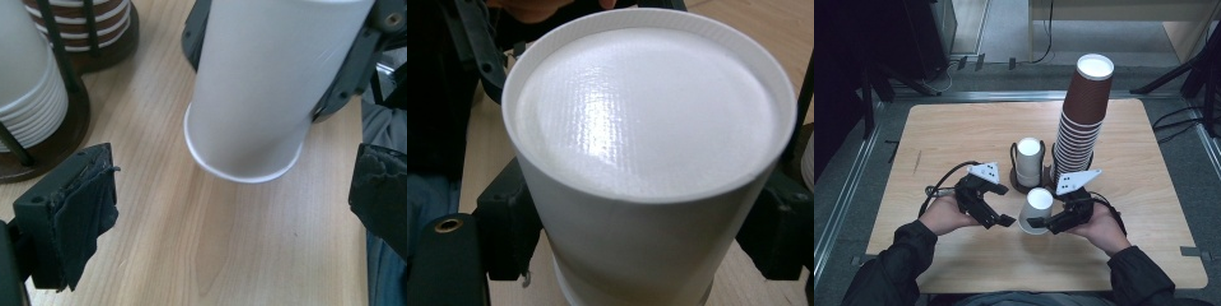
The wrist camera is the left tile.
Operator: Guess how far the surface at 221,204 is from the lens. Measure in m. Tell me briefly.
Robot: Estimated at 0.212 metres.
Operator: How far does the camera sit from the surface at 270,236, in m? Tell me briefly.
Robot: About 0.210 metres.
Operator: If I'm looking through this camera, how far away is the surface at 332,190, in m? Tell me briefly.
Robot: Roughly 0.239 metres from the viewpoint.
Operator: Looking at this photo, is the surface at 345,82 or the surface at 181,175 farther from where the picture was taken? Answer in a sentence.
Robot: The surface at 181,175 is the farther one.
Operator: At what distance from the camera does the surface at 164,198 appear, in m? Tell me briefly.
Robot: 0.205 metres from the camera.
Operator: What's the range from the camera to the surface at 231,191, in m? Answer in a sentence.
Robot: The depth is 0.218 metres.
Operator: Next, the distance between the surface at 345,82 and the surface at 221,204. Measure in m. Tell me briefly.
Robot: About 0.125 metres.
